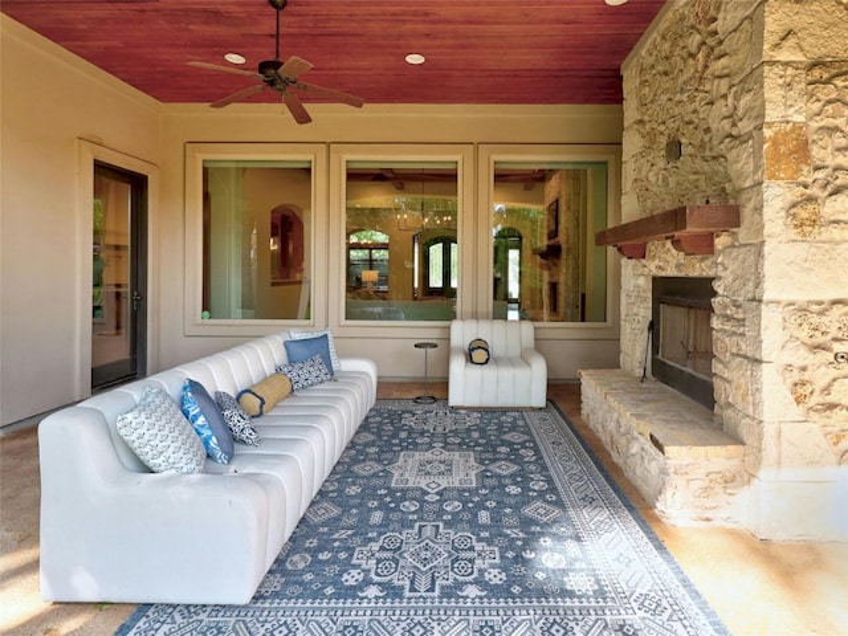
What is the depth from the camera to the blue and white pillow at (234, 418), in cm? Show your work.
Edges: (222, 391), (250, 446)
True size across the view ≈ 31.7 cm
Size in pixels = √((250 - 222)² + (446 - 391)²) = 62 px
Focal length ≈ 510 px
Distance from the camera = focal length · true size / size in pixels = 510 · 31.7 / 62 = 260.8 cm
